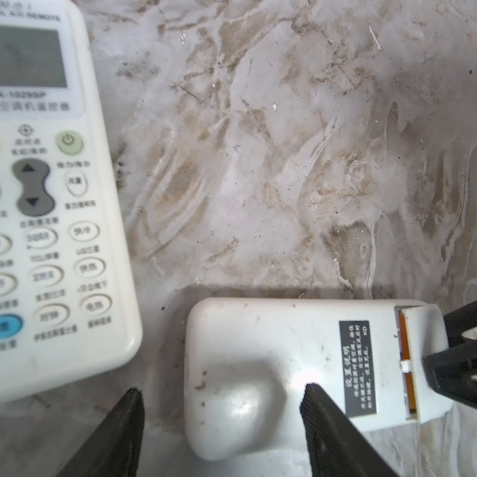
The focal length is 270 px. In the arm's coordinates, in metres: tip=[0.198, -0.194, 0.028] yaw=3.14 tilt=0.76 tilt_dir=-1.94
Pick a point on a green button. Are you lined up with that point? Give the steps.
Green button: at (70, 143)
Where the gripper would land if lowered straight down: (215, 402)
Offset right in the image ≈ -0.055 m
Offset up in the image ≈ 0.083 m
Image right, in the arm's axes = (cos(yaw), sin(yaw)) = (cos(3.14), sin(3.14)) = (-1.000, 0.002)
Image up, in the arm's axes = (-sin(yaw), cos(yaw)) = (-0.002, -1.000)
Move = offset right × image right + offset up × image up = -0.055 × (-1.000, 0.002) + 0.083 × (-0.002, -1.000) = (0.055, -0.083) m
Goal = tip + move = (0.198, -0.194) + (0.055, -0.083) = (0.253, -0.277) m
Length of the move = √(0.055² + (-0.083)²) = 0.100 m
Lined up (within 0.02 m)? 0.100 ≥ 0.02, so no
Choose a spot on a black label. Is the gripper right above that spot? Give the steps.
Black label: at (353, 330)
Where the gripper would land if lowered straight down: (215, 402)
Offset right in the image ≈ 0.064 m
Offset up in the image ≈ 0.022 m
Image right, in the arm's axes = (cos(yaw), sin(yaw)) = (cos(3.14), sin(3.14)) = (-1.000, 0.002)
Image up, in the arm's axes = (-sin(yaw), cos(yaw)) = (-0.002, -1.000)
Move = offset right × image right + offset up × image up = 0.064 × (-1.000, 0.002) + 0.022 × (-0.002, -1.000) = (-0.064, -0.022) m
Goal = tip + move = (0.198, -0.194) + (-0.064, -0.022) = (0.134, -0.216) m
Length of the move = √((-0.064)² + (-0.022)²) = 0.068 m
Lined up (within 0.02 m)? 0.068 ≥ 0.02, so no
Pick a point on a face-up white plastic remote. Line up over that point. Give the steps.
Face-up white plastic remote: at (46, 303)
Where the gripper would land if lowered straight down: (215, 402)
Offset right in the image ≈ -0.057 m
Offset up in the image ≈ 0.032 m
Image right, in the arm's axes = (cos(yaw), sin(yaw)) = (cos(3.14), sin(3.14)) = (-1.000, 0.002)
Image up, in the arm's axes = (-sin(yaw), cos(yaw)) = (-0.002, -1.000)
Move = offset right × image right + offset up × image up = -0.057 × (-1.000, 0.002) + 0.032 × (-0.002, -1.000) = (0.057, -0.032) m
Goal = tip + move = (0.198, -0.194) + (0.057, -0.032) = (0.255, -0.226) m
Length of the move = √(0.057² + (-0.032)²) = 0.065 m
Lined up before the move (within 0.02 m)? 0.065 ≥ 0.02, so no
